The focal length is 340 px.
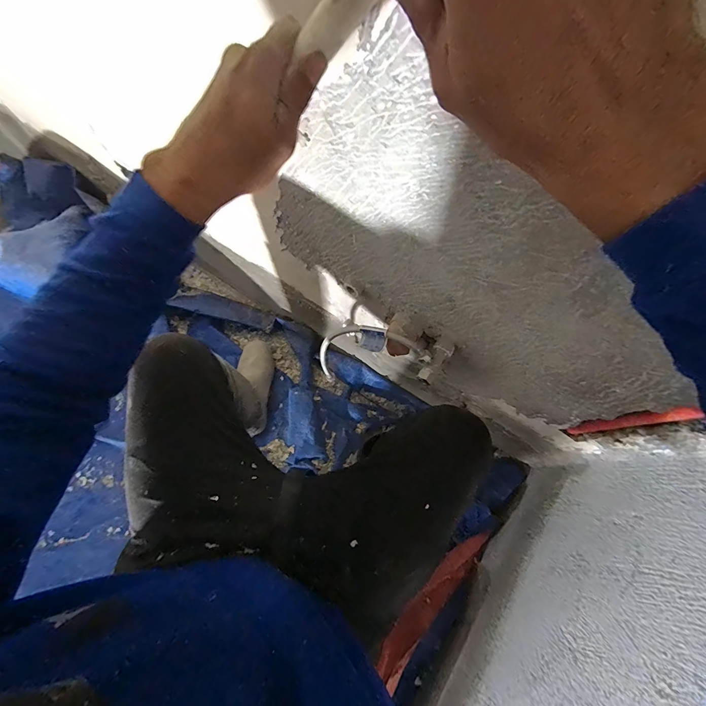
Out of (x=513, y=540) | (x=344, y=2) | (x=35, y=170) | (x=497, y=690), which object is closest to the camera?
(x=344, y=2)

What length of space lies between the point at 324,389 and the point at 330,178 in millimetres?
650

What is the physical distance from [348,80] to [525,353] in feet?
1.40

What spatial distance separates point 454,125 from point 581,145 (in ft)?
0.70

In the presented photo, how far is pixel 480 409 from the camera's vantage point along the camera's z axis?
78.2 cm

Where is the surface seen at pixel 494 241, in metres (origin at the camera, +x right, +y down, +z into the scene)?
(0.161, -0.127, 0.384)

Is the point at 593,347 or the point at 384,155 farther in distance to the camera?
the point at 593,347

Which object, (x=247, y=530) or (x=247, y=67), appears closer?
(x=247, y=67)

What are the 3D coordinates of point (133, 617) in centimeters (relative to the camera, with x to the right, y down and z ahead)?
(-27.9, 33.5, 42.6)

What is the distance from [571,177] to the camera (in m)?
0.14

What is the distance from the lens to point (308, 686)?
1.239 feet

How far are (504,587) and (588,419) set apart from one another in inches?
15.76

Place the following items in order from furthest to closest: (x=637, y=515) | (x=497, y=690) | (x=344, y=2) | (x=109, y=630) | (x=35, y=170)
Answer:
(x=35, y=170) > (x=497, y=690) > (x=637, y=515) > (x=109, y=630) > (x=344, y=2)

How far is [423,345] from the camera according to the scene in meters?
0.67

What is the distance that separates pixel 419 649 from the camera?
79.7 cm

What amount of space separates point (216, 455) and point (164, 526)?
115 mm

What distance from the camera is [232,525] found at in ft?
1.62

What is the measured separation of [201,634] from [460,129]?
2.091ft

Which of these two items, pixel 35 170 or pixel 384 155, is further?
pixel 35 170

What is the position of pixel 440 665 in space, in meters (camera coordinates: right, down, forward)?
(0.192, 0.686, 0.739)

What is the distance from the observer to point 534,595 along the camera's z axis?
23.85 inches

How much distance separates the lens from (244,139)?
0.802 ft

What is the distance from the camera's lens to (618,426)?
55.5cm
